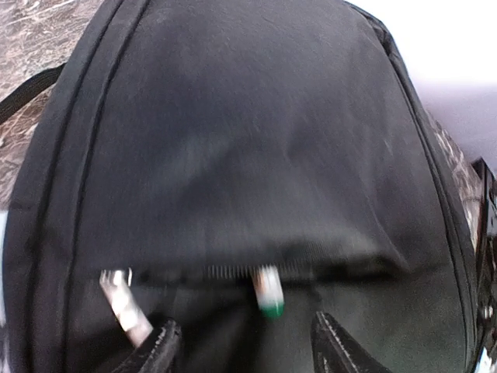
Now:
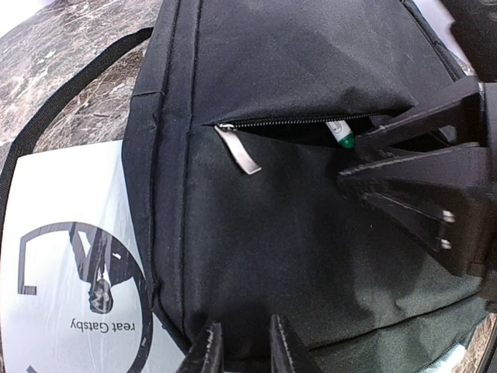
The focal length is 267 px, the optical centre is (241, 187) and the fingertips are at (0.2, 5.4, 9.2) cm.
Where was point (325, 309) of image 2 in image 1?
out of view
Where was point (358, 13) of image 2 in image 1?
[337, 88]
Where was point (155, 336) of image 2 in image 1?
out of view
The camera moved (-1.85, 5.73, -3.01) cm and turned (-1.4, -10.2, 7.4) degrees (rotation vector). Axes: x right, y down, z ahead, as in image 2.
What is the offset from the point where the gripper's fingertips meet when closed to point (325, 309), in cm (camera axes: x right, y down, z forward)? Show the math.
Match in image 1: out of view, so can't triangulate
Depth ≈ 10.9 cm
Right of the camera ≈ 3.8 cm
Down from the camera ≈ 5.5 cm
Offset = (right, down, depth) − fingertips = (3.8, 5.5, 10.9) − (0.2, 5.4, 9.2) = (3.6, 0.1, 1.7) cm
Is that point where the fingertips would close? maybe
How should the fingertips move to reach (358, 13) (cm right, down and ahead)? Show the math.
Match in image 1: (337, 88)
Lens distortion: too large to triangulate
Depth ≈ 16.6 cm
Right of the camera ≈ 9.2 cm
Down from the camera ≈ -13.7 cm
Offset = (right, down, depth) − fingertips = (9.2, -13.7, 16.6) − (0.2, 5.4, 9.2) = (9.0, -19.1, 7.4) cm
Is that point where the fingertips would close? no
